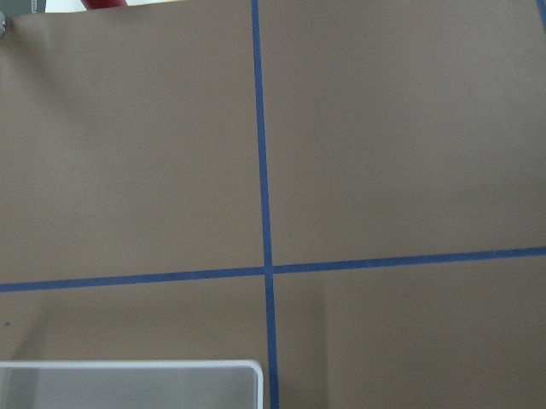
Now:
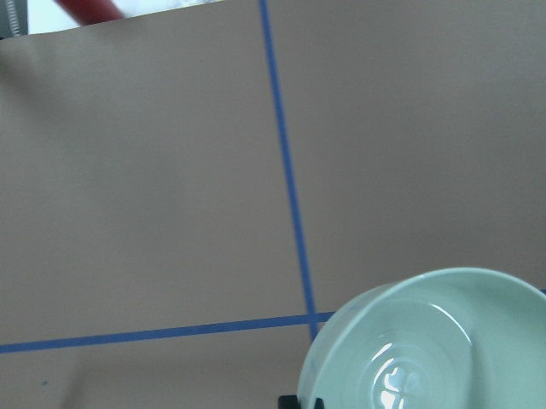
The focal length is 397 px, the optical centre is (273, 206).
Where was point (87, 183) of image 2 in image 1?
[77, 140]
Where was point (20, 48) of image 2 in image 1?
[36, 24]
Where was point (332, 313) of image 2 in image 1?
[287, 267]
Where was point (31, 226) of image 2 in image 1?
[19, 173]
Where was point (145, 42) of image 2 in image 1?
[147, 28]
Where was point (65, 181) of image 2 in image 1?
[57, 137]
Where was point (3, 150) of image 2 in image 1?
[5, 107]
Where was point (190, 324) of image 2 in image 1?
[155, 270]
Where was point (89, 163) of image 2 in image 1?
[82, 123]
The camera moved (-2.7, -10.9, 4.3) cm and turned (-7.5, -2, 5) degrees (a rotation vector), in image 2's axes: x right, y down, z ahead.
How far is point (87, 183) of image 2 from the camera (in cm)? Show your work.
Match in image 1: (77, 140)
Lens distortion: small
With the camera's turn undone = (77, 140) rotated by (7.5, 2, -5) degrees = (81, 104)
Parallax in y = 104 - 183 = -79 px
Pixels from centre = 104 - 206 = -102 px
Depth = (focal length * move down - pixels from centre * move ahead) / parallax = (397 * (-10.9) - (-102) * 4.3) / (-79) = (-4327.3 - (-438.6)) / (-79) = -3888.7 / (-79) = 49.2 cm
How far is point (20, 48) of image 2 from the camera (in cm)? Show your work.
Match in image 1: (36, 24)
Lens distortion: small
With the camera's turn undone = (36, 24) rotated by (7.5, 2, -5) degrees = (21, -16)
Parallax in y = -16 - 48 = -64 px
Pixels from centre = -16 - 206 = -222 px
Depth = (focal length * move down - pixels from centre * move ahead) / parallax = (397 * (-10.9) - (-222) * 4.3) / (-64) = (-4327.3 - (-954.6)) / (-64) = -3372.7 / (-64) = 52.7 cm
